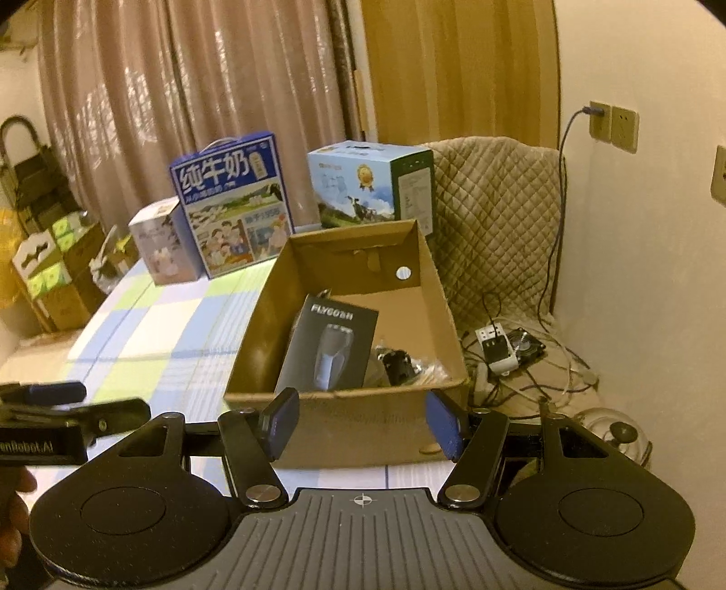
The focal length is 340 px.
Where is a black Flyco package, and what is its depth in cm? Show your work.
Position in the image: (329, 351)
Endpoints: (290, 342), (367, 362)
Apparent span = sqrt((367 - 290)^2 + (362 - 342)^2) = 80 px
Physical span ≈ 8.0 cm
Distance from the camera = focal length * physical span / apparent span = 340 * 8.0 / 80 = 34.0 cm
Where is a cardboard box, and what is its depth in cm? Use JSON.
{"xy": [361, 181], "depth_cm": 64.7}
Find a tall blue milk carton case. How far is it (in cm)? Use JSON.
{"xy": [230, 187], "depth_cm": 62.8}
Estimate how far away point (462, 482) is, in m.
0.060
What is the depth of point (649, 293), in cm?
51.2
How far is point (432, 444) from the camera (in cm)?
31.1
